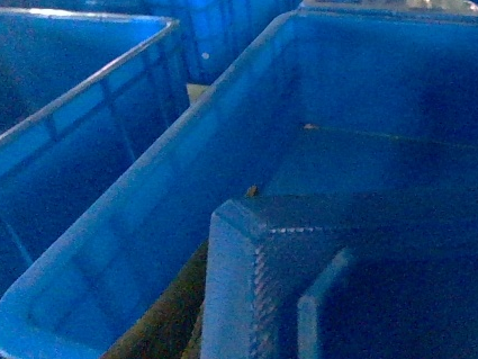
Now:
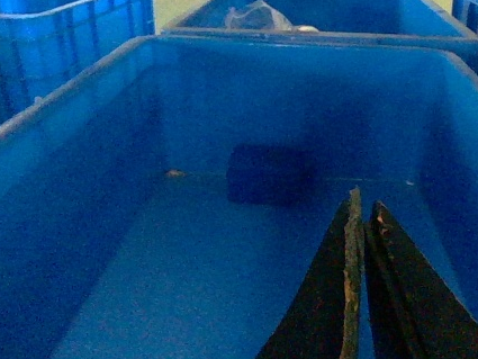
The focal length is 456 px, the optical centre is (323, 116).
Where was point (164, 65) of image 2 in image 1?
[305, 38]
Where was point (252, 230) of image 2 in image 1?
[372, 185]
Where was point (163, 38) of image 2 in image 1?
[303, 15]
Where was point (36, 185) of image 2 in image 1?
[214, 147]
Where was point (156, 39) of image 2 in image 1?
[297, 16]
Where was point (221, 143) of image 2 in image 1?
[349, 105]
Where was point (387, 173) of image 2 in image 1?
out of view
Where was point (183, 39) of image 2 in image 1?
[321, 16]
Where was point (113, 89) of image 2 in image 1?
[264, 65]
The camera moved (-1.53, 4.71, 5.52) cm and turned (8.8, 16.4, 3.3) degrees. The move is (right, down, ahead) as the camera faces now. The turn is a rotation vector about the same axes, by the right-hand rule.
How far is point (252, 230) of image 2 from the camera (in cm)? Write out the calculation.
Same point in image 1: (372, 185)
Lens distortion: small
Corrected for the turn = (372, 185) rotated by (-8.8, -16.4, -3.3) degrees = (246, 261)
Shift in y = 261 − 230 = 31 px
Pixels from centre = 261 − 116 = 145 px
Depth = (focal length × move down − pixels from centre × move ahead) / shift = (456 × 4.71 − 145 × 5.52) / 31 = (2147.76 − 800.4) / 31 = 1347.36 / 31 = 43.5 cm
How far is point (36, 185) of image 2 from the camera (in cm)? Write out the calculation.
Same point in image 1: (214, 147)
Lens distortion: small
Corrected for the turn = (214, 147) rotated by (-8.8, -16.4, -3.3) degrees = (61, 239)
Shift in y = 239 − 185 = 54 px
Pixels from centre = 239 − 116 = 123 px
Depth = (focal length × move down − pixels from centre × move ahead) / shift = (456 × 4.71 − 123 × 5.52) / 54 = (2147.76 − 678.96) / 54 = 1468.8 / 54 = 27.2 cm
